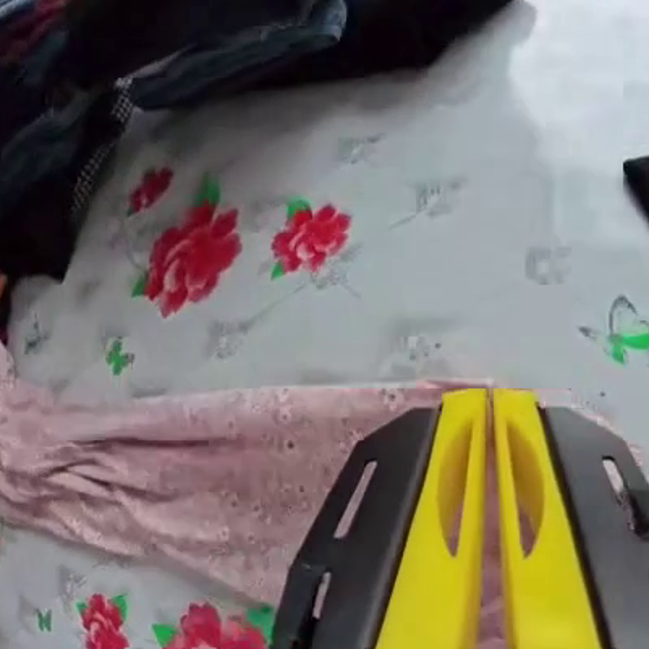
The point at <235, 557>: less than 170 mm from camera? no
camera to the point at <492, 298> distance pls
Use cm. 33.6 cm
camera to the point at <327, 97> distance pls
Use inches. 21.3 in
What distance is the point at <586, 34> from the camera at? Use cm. 41.6 cm
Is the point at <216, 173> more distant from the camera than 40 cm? yes
